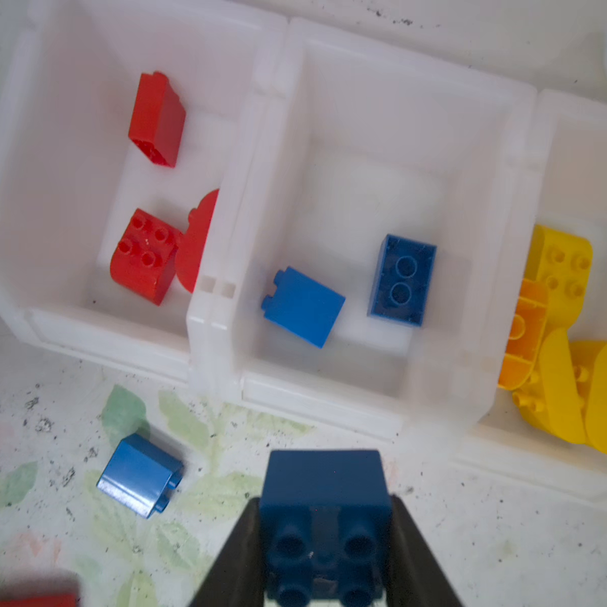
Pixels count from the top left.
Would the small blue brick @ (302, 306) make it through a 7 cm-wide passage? Yep
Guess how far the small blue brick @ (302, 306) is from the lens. Roughly 20.1 cm
